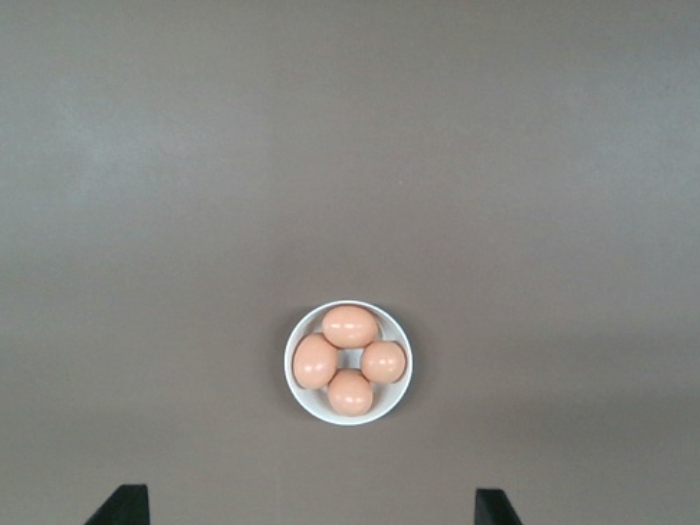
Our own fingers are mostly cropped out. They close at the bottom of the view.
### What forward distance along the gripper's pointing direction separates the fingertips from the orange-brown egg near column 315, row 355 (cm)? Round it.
Projected onto the approach axis, the distance from the fingertips to the orange-brown egg near column 315, row 355 comes to 35 cm.

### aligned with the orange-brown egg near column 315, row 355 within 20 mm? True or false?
False.

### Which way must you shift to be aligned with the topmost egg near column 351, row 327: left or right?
The lateral correction needed for the topmost egg near column 351, row 327 is to the right.

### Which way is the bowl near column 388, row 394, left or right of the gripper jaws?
The lateral correction needed for the bowl near column 388, row 394 is to the right.

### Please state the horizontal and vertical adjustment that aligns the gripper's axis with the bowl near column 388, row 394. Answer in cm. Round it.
To line the gripper up with the bowl near column 388, row 394 in its own frame, it should move 5 cm right and 8 cm down.

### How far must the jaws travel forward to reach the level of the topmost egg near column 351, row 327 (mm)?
Counting only the direction the gripper points, the topmost egg near column 351, row 327 is ahead of the jaw tips by 349 mm.

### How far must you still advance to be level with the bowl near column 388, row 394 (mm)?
Measured along the approach axis, the fingertips are short of the bowl near column 388, row 394 by 364 mm.

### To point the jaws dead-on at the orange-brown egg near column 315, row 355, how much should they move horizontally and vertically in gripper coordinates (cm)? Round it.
To line the gripper up with the orange-brown egg near column 315, row 355 in its own frame, it should move 2 cm left and 4 cm down.

